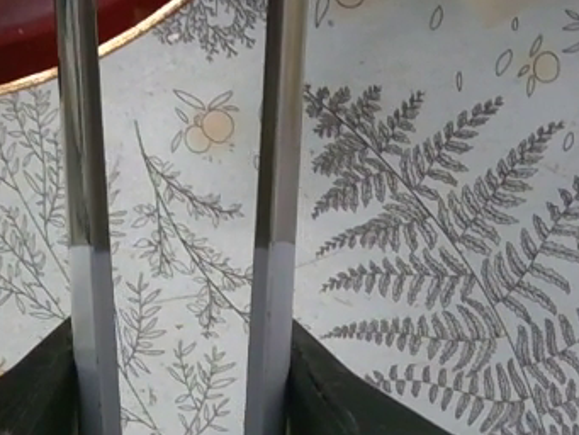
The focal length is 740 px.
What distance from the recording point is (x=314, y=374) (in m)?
0.106

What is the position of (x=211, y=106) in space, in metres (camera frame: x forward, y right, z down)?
(0.216, -0.024, -0.033)

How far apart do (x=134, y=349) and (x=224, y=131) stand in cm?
8.6

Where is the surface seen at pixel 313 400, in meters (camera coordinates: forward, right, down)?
(0.097, 0.003, 0.024)

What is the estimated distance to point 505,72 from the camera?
20.8cm

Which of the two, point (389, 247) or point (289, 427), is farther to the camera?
point (389, 247)

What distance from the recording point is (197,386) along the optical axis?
0.842 ft

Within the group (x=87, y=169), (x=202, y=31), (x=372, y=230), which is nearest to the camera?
(x=87, y=169)

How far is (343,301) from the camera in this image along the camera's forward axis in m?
0.239

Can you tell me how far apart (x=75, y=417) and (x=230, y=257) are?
0.132 meters

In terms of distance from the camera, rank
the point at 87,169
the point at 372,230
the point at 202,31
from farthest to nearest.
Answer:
the point at 372,230, the point at 202,31, the point at 87,169

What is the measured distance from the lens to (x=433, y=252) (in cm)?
23.0

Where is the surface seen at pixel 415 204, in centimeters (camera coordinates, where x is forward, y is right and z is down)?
(22.5, 3.6, -0.4)

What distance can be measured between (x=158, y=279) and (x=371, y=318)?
70 mm

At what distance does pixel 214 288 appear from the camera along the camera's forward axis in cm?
24.0

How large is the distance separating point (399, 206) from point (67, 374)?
0.459 ft

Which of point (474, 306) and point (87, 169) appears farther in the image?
point (474, 306)

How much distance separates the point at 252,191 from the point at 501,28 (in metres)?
0.082

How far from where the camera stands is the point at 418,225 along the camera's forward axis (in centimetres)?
22.7

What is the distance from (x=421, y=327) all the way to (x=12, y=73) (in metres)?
0.146

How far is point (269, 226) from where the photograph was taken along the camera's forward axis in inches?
4.40

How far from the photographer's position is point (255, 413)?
0.365 ft
